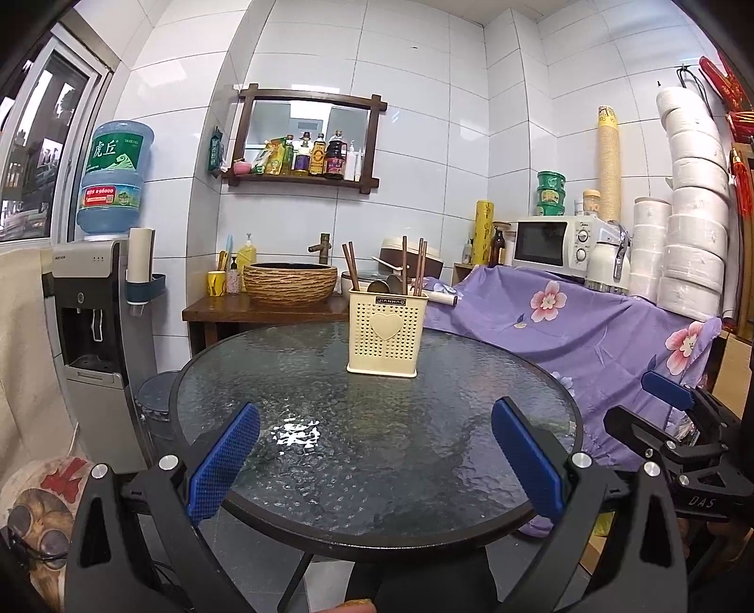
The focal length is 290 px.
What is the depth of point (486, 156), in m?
1.51
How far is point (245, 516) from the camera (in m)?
0.20
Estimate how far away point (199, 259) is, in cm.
101.1
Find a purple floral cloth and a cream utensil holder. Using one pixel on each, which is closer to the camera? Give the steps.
Purple floral cloth: at (595, 341), depth ≈ 68.5 cm
Cream utensil holder: at (386, 324), depth ≈ 51.9 cm
Comparison: 51.9 < 68.5
Closer: cream utensil holder
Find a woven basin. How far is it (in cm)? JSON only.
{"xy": [281, 284], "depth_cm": 97.1}
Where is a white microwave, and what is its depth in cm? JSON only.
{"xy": [559, 245], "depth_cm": 97.8}
